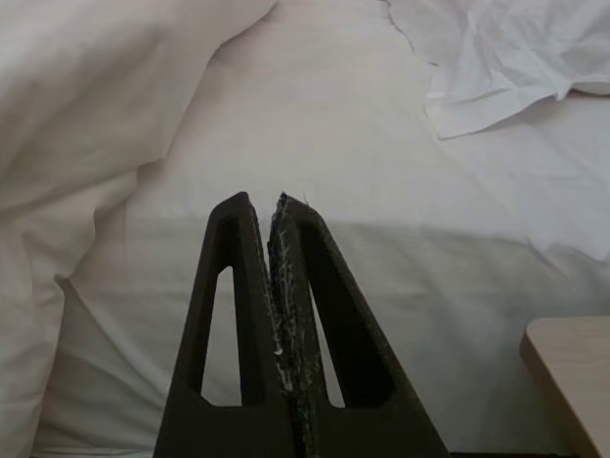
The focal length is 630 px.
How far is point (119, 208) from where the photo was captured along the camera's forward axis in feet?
1.489

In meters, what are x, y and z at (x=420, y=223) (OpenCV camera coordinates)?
(0.080, -0.004, 0.467)

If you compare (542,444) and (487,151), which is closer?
(487,151)

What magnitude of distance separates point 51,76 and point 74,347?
20.7cm

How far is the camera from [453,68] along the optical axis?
59.1 cm

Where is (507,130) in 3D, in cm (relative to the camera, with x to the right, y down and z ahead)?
(15.8, -7.8, 53.1)

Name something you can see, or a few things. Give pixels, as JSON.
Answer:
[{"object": "bed", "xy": [377, 299]}]

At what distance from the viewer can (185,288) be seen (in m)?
0.465

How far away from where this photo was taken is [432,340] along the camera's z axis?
49.7 cm

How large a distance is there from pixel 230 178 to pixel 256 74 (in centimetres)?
18.7

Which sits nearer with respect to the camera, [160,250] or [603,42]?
[160,250]

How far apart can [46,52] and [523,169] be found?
14.01 inches

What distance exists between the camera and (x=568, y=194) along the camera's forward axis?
1.618 ft

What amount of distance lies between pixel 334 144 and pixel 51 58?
0.222m

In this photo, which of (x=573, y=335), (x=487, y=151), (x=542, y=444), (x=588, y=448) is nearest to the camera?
(x=588, y=448)

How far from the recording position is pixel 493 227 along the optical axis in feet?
1.551

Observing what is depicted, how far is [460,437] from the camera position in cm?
55.4

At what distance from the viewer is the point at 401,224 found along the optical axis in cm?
46.6
